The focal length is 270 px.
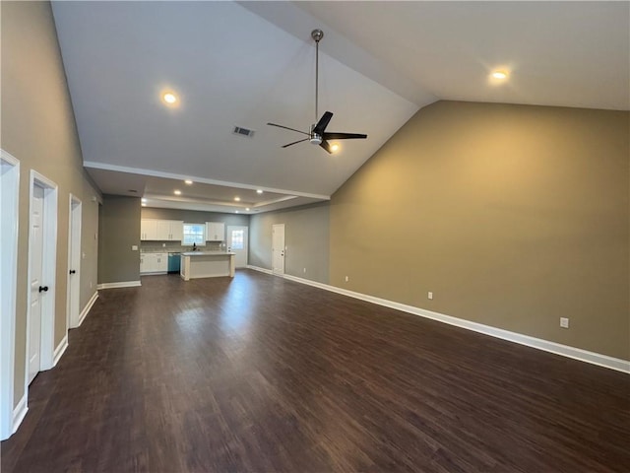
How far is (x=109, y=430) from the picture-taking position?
6.61 ft

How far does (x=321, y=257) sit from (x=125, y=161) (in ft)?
17.0

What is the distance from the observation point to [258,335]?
159 inches

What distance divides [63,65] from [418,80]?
4.56 m

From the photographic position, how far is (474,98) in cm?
418

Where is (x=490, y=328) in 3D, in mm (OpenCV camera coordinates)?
(2712, 1421, 4215)

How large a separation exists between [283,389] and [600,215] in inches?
165

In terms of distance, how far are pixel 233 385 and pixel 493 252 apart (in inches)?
159

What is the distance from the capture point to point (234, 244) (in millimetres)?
12344

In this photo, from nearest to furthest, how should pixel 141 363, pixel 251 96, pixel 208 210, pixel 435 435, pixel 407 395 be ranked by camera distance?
pixel 435 435 → pixel 407 395 → pixel 141 363 → pixel 251 96 → pixel 208 210

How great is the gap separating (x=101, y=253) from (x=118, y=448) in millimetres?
6948

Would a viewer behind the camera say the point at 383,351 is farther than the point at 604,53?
Yes

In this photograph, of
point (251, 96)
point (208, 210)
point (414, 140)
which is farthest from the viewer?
point (208, 210)

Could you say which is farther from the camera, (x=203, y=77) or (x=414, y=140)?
(x=414, y=140)

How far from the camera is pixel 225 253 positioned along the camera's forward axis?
969cm

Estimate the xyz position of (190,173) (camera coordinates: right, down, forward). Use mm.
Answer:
(-2544, -1277, 5578)

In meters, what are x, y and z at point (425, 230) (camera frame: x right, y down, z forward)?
(2.08, -0.12, 5.13)

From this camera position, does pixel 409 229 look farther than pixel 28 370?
Yes

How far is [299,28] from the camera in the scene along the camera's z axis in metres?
3.20

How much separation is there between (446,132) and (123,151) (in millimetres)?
5545

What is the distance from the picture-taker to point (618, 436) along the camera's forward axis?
2.08 metres

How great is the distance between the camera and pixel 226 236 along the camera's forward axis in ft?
39.9

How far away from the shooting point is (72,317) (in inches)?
166
